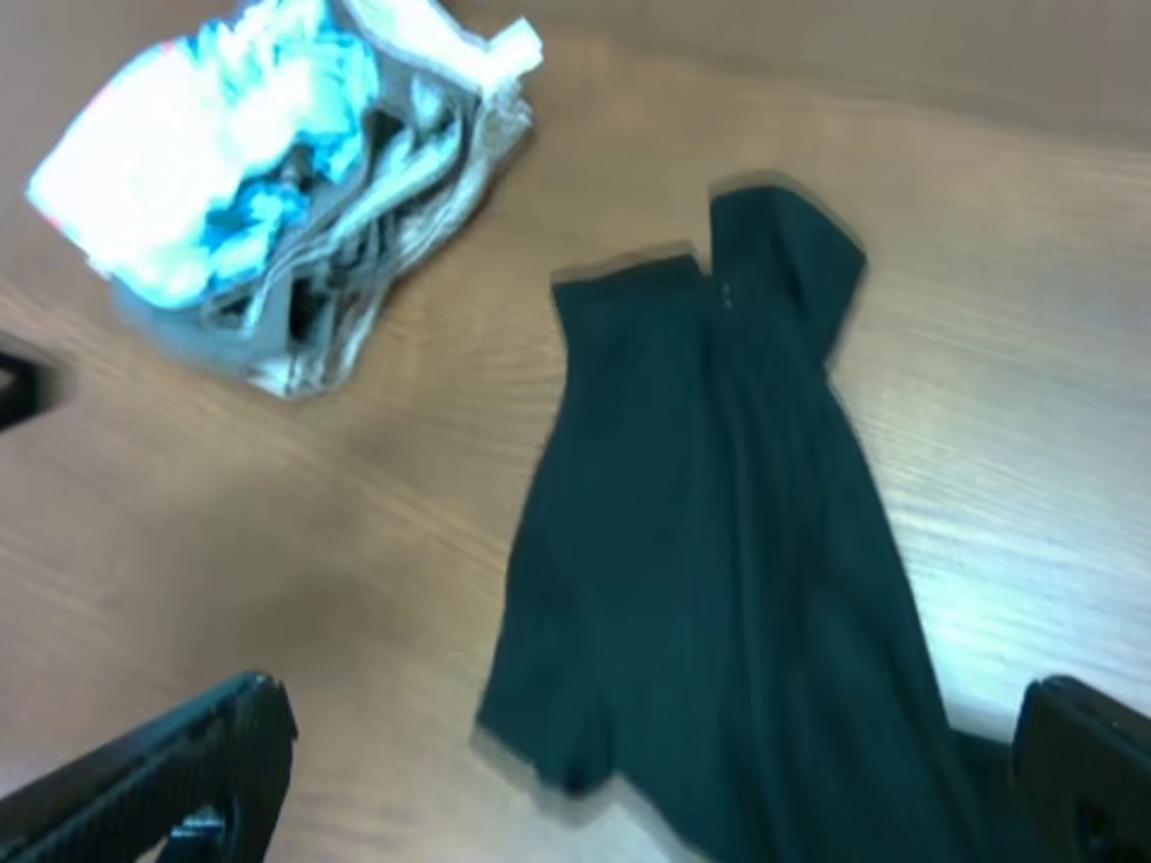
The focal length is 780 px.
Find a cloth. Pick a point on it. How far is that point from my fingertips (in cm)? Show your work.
Where the fingertips would meet: pixel (650, 714), depth ≈ 9.5 cm
Cloth: pixel (710, 672), depth ≈ 41.3 cm
Ahead = object depth − fingertip depth = 41.3 − 9.5 = 31.8 cm
Right of the fingertips ≈ 3.1 cm
Down from the fingertips ≈ 9.5 cm
Straight-line distance = √(ahead² + right² + down²) = √(31.8² + 3.1² + 9.5²) = 33.3 cm
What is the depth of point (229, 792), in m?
0.081
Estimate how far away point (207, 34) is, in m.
0.546
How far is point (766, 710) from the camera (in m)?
0.392
